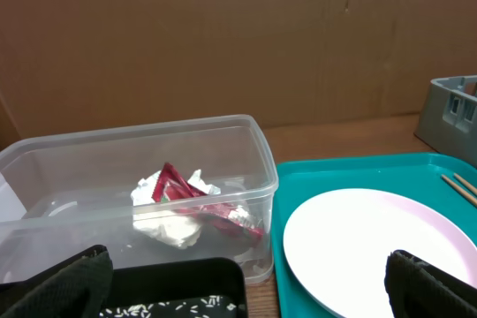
lateral correction for the plate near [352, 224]: Right.
